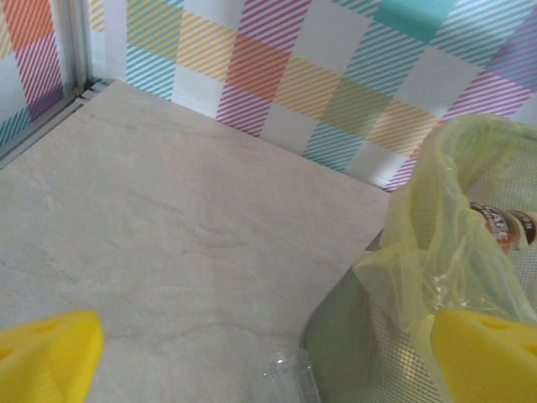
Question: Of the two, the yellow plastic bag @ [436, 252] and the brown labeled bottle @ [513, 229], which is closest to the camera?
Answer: yellow plastic bag

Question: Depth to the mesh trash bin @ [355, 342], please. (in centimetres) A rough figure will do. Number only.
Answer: 27

